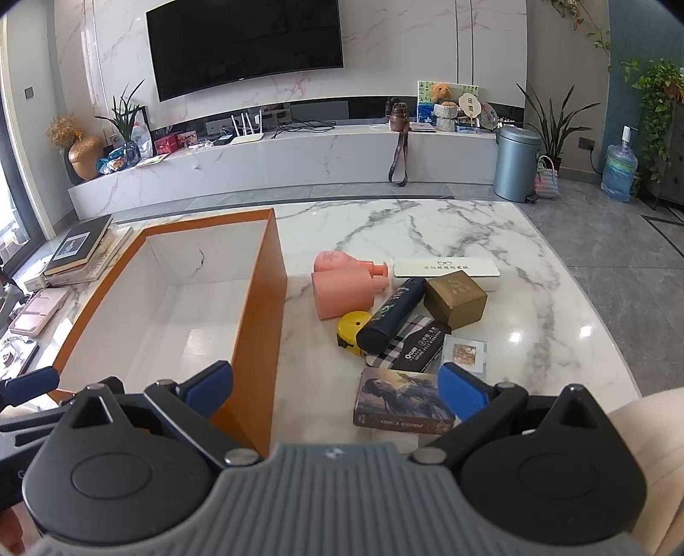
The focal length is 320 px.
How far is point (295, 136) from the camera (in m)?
1.642
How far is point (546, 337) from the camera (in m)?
0.367
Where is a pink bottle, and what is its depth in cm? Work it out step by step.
Location: (340, 292)
Edge pixels: (314, 296), (386, 287)
Apparent size = sqrt((386 - 314)^2 + (296 - 287)^2) = 73 px
Physical size: about 9.1 cm
Depth = focal length * physical size / apparent size = 320 * 9.1 / 73 = 39.9 cm
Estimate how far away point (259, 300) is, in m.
0.301
